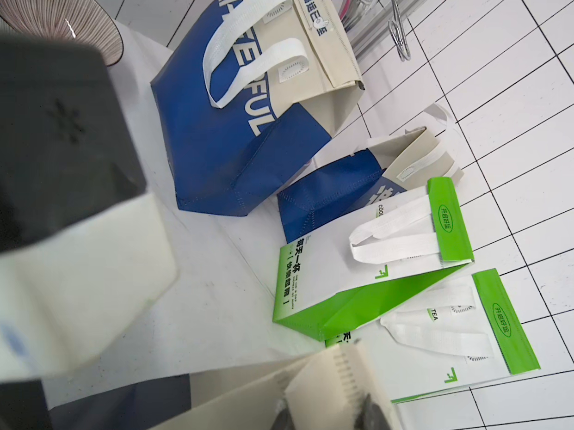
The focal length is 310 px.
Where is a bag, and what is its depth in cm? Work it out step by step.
Pixel: (252, 115)
Opposite edges: (172, 170), (334, 8)
Size in pixels = √((334 - 172)² + (170 - 8)²) = 229 px
Real size ≈ 24.6 cm
Distance = focal length × real size / size in pixels = 310 × 24.6 / 229 = 33.3 cm
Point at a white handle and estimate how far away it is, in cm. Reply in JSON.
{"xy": [268, 1], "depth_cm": 32.2}
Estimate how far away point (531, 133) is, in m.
0.504
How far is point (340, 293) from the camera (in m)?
0.376
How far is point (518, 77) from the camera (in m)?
0.518
